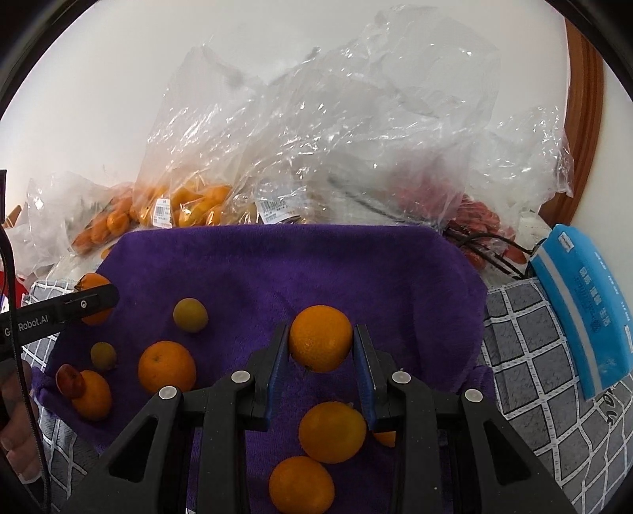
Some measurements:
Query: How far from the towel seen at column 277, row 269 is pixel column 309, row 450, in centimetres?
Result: About 14.4 cm apart.
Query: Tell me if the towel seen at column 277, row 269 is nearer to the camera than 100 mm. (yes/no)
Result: no
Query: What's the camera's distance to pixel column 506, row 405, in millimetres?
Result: Its depth is about 111 mm.
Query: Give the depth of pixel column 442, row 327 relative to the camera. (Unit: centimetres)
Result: Looks like 13.8 cm.
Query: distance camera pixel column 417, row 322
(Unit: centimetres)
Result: Around 15.5 cm.
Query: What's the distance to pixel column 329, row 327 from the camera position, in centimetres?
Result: That's 10.5 cm.
